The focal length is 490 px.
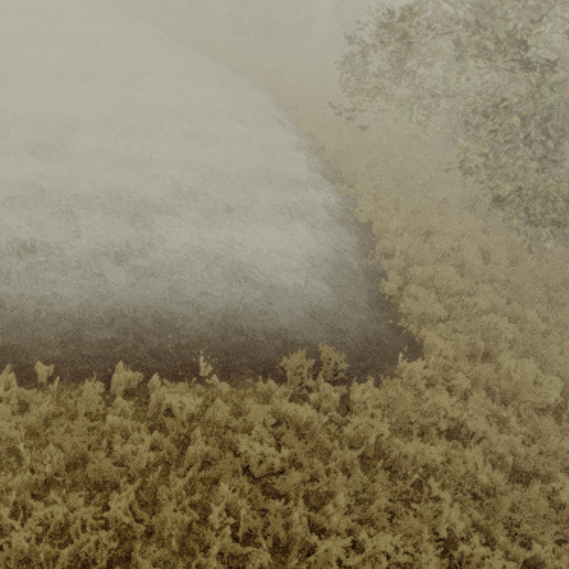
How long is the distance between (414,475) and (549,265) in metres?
8.52

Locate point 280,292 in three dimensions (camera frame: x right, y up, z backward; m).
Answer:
(-0.15, -0.11, -10.24)

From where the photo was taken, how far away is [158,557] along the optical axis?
565cm

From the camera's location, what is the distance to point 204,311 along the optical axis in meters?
9.12

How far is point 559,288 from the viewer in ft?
43.5

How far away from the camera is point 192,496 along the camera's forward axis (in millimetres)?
6308

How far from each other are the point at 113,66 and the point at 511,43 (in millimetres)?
17857

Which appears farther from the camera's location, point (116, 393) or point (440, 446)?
point (440, 446)

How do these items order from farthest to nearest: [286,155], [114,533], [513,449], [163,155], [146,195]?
[286,155] > [163,155] > [146,195] > [513,449] > [114,533]

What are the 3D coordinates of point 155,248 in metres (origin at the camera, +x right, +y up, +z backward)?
(-2.83, 0.81, -10.27)

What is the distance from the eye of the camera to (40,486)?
19.2ft

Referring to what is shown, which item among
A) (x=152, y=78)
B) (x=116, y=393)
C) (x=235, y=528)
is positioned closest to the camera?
(x=235, y=528)

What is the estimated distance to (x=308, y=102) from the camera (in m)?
20.6

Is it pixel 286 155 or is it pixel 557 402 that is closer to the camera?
pixel 557 402

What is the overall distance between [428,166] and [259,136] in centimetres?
611

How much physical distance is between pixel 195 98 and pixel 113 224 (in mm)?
10843

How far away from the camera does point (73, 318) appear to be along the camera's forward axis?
801 cm

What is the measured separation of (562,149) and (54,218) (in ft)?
36.3

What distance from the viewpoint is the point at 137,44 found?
23.7 m

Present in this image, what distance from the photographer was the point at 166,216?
37.5 feet

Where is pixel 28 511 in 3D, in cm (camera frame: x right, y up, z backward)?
(-294, -255, -558)

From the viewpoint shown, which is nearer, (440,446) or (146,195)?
(440,446)

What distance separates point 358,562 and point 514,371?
5.31 metres
